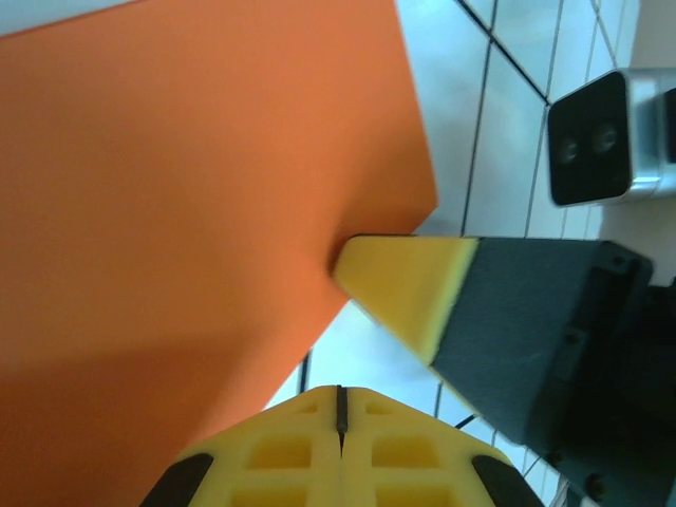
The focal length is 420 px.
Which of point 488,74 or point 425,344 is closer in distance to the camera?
point 425,344

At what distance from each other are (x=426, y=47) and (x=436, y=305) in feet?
0.34

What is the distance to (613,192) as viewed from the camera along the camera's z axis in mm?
136

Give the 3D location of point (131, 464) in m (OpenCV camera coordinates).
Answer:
(-0.045, 0.046, 0.091)

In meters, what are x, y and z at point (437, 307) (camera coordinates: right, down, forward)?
(0.026, 0.013, 0.108)

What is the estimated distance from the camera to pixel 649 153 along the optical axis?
127 mm

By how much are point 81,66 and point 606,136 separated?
0.492 feet

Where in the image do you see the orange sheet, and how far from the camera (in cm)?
(190, 211), 9.3 cm

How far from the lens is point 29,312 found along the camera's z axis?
0.07m

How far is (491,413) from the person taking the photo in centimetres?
11.0

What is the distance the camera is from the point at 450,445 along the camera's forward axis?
0.07m

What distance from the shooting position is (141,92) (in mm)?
81

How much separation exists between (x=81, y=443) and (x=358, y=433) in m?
0.06

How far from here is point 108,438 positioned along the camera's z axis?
0.283ft

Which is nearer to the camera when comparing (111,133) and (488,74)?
(111,133)

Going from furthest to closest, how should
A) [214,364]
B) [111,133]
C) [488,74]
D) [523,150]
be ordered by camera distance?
[523,150], [488,74], [214,364], [111,133]

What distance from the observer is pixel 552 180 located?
0.538ft

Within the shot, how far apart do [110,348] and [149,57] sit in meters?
0.06
